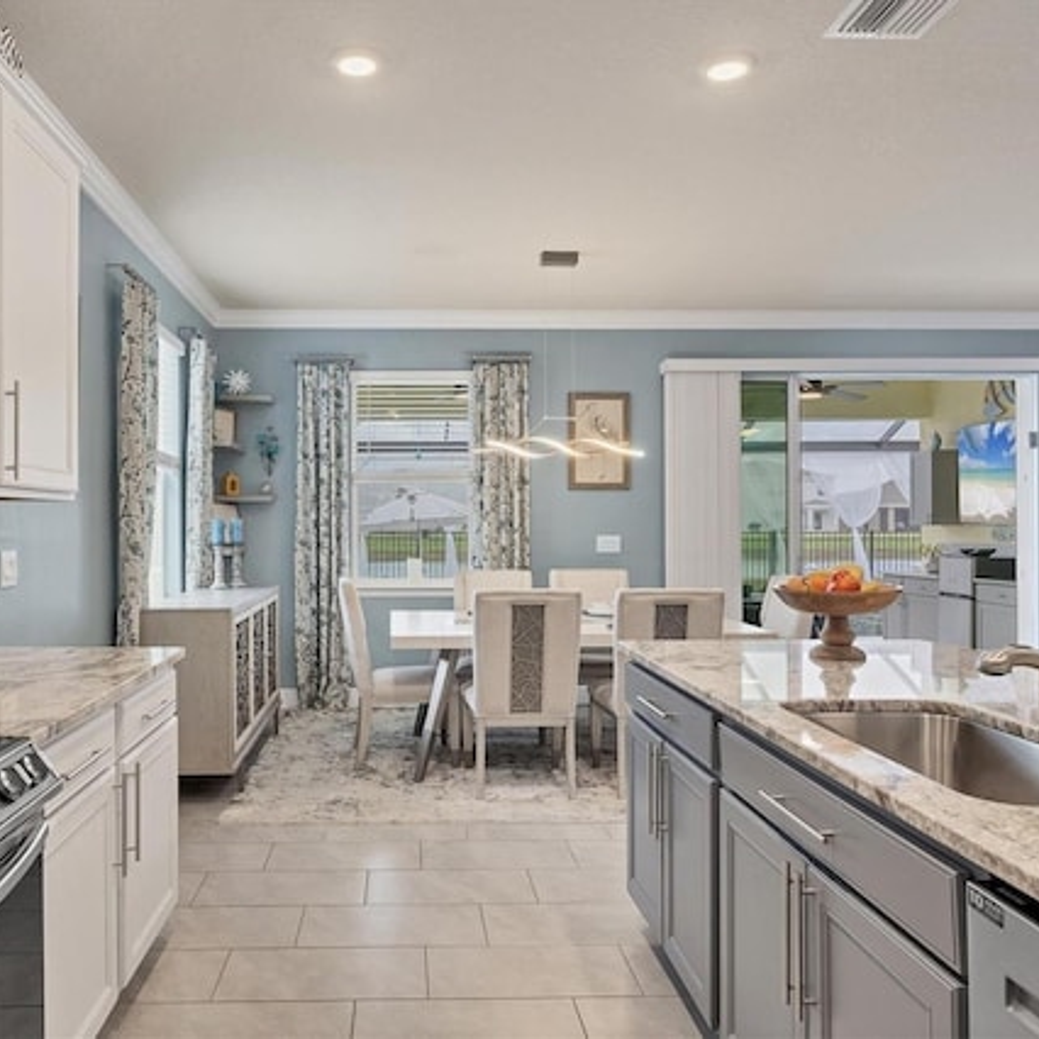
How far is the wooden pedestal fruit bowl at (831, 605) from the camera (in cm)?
238.3
